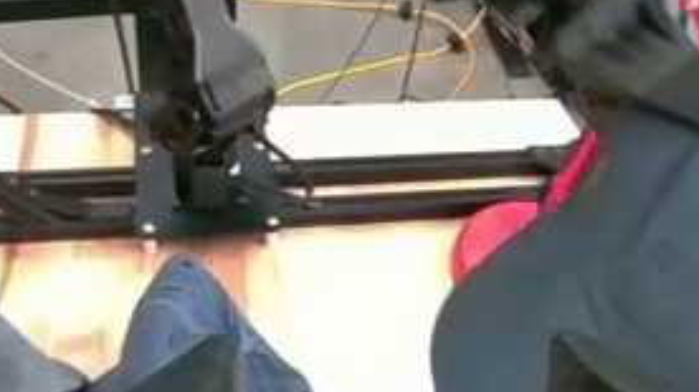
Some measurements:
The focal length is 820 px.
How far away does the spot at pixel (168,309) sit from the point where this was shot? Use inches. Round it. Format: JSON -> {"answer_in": 23}
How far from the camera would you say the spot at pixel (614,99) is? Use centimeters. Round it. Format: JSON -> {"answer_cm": 35}
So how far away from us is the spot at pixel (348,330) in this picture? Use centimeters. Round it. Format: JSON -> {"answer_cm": 67}
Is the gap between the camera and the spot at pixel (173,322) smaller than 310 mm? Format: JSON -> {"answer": false}
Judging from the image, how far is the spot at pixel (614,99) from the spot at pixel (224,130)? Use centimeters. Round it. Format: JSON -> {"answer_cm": 36}
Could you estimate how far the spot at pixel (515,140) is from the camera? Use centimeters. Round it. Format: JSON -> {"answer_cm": 87}
